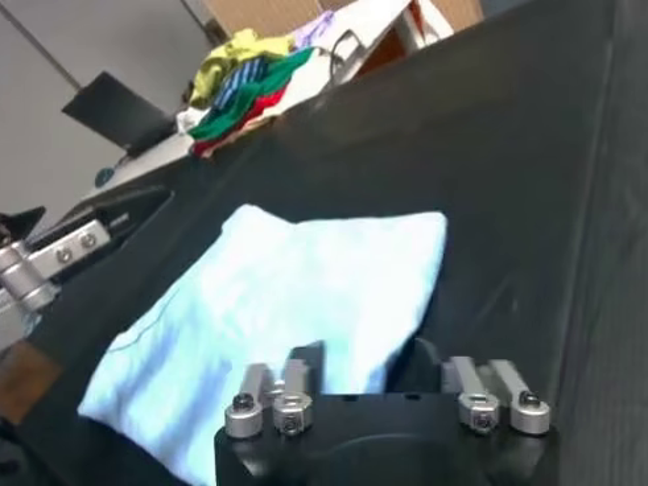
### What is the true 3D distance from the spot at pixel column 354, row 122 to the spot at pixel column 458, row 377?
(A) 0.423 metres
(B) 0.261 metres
A

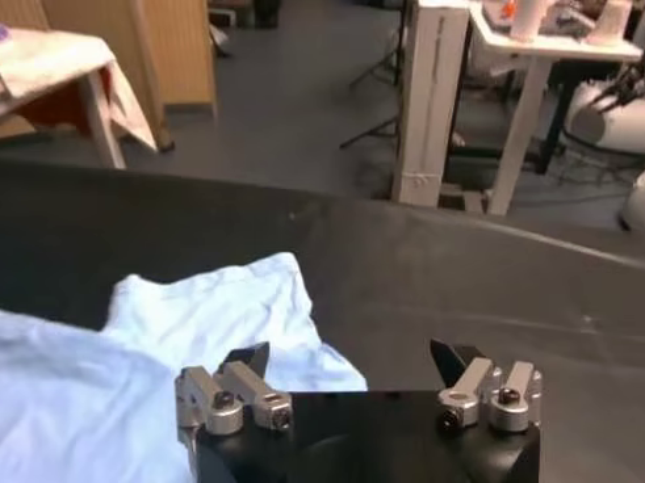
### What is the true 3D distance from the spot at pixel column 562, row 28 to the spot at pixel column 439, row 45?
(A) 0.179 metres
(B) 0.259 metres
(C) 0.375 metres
C

